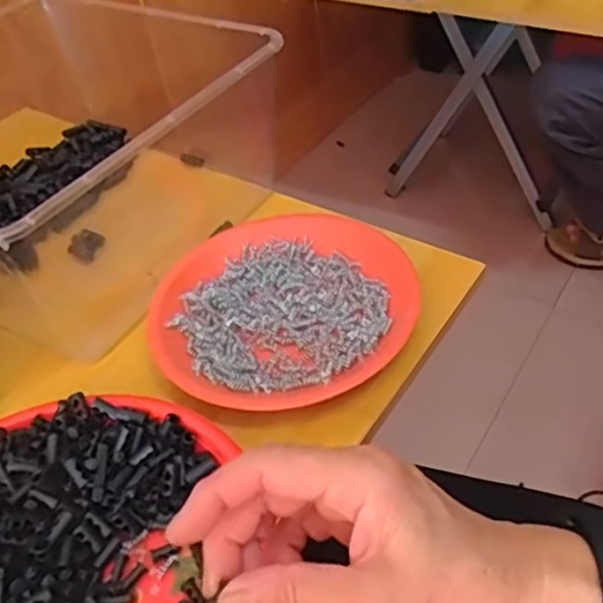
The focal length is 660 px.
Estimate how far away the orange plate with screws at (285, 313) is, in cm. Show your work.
Endpoints: (146, 316), (419, 316)
Actual size: about 20.6 cm
Apparent size = 419 - 146 = 273 px
Distance from the camera = focal length * actual size / apparent size = 660 * 20.6 / 273 = 49.8 cm
